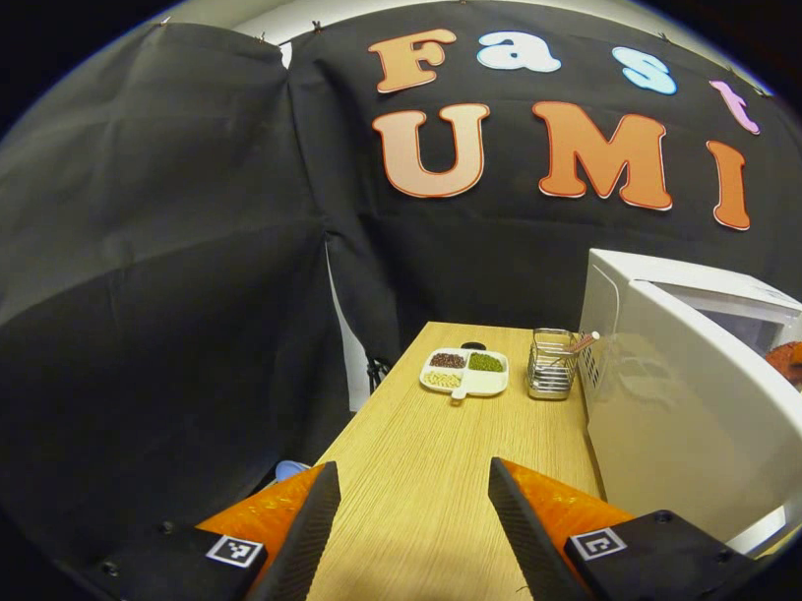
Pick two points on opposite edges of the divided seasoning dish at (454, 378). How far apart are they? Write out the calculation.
True span ≈ 15.5 cm
Opposite edges: (420, 373), (508, 373)
Span in pixels = 508 - 420 = 88 px
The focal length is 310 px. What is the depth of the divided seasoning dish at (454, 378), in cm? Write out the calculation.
Distance = focal length · true span / span in pixels = 310 · 15.5 / 88 = 54.6 cm
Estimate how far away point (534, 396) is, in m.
0.48
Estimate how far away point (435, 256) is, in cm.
84.2
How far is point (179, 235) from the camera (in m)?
0.46
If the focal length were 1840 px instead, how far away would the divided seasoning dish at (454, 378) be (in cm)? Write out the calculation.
Distance = focal length · true span / span in pixels = 1840 · 15.5 / 88 = 324.1 cm
